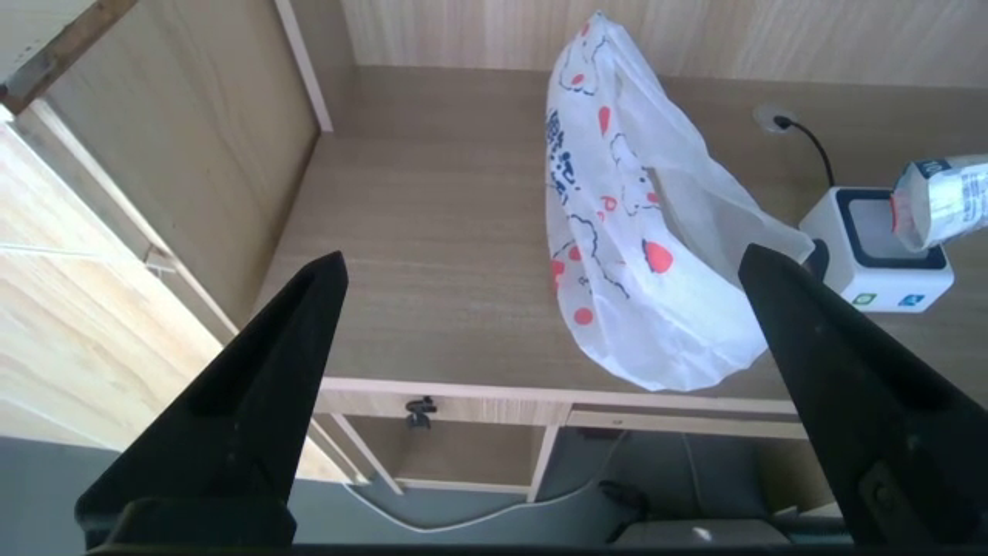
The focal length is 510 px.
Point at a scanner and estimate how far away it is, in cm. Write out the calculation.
Position in the image: (880, 255)
Opposite edges: (823, 197), (924, 309)
Span in the image = sqrt((924 - 823)^2 + (309 - 197)^2) = 151 px
Actual span ≈ 14.3 cm
Depth = focal length * actual span / span in the image = 510 * 14.3 / 151 = 48.3 cm
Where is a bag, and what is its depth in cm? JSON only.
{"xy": [641, 247], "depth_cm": 40.9}
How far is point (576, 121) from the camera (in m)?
0.481
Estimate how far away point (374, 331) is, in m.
0.484
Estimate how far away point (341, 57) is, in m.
0.658
